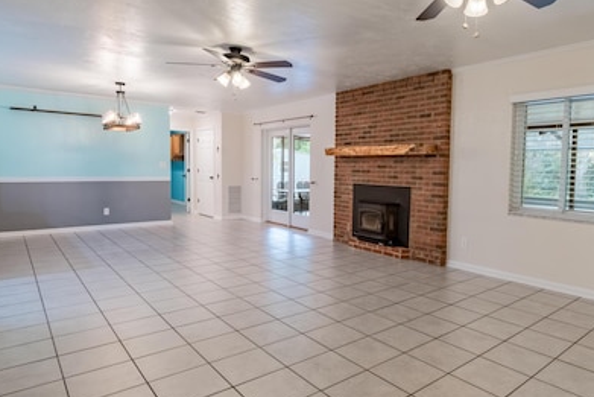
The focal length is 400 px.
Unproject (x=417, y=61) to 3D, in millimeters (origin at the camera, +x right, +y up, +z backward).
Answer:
(1404, 1574, -4373)

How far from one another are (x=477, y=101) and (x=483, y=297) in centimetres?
229

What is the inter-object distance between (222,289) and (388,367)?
2.12 meters

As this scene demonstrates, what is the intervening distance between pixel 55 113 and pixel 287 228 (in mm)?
4424

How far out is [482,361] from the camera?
2453 mm

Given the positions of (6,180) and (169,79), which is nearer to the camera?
(169,79)

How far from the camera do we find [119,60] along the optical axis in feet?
16.3

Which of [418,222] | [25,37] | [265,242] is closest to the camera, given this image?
[25,37]

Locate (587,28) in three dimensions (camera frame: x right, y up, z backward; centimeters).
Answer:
(248, 145, -302)

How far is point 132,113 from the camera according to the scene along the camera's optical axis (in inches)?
318

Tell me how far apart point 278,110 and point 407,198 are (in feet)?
12.4

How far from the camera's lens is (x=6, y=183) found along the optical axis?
711 centimetres

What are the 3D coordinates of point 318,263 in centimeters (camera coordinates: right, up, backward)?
(31, -84, -509)

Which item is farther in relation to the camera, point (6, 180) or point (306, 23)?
point (6, 180)

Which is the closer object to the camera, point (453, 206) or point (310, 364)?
point (310, 364)

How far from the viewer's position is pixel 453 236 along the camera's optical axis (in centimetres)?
479

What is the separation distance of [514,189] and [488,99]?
1.09 m

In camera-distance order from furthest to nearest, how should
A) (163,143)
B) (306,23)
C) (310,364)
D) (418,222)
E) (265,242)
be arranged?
1. (163,143)
2. (265,242)
3. (418,222)
4. (306,23)
5. (310,364)

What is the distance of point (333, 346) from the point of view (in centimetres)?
276

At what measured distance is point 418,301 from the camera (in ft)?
11.8

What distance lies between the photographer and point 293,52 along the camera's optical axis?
422cm

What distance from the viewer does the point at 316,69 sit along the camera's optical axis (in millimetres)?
4915

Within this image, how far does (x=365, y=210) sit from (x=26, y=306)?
4031 millimetres
